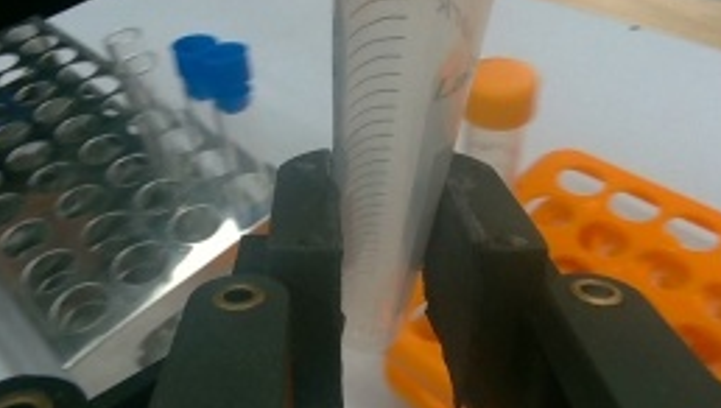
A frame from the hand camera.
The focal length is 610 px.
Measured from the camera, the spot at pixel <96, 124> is 26.4 cm away.
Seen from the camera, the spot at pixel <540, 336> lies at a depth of 7.6 cm.
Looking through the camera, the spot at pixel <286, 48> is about 43.8 cm away.
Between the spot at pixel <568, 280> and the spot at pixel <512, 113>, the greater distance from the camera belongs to the spot at pixel <512, 113>.
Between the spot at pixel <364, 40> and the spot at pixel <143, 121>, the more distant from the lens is the spot at pixel <143, 121>.
